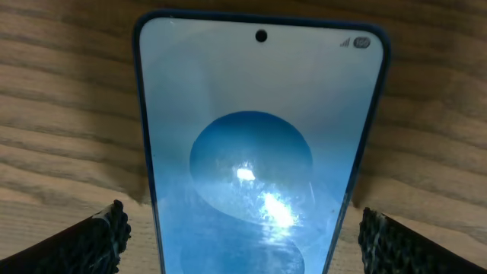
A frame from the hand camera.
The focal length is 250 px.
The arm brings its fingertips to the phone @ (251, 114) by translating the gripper 0.1 inches to the right, 1.7 inches up and 0.2 inches forward.
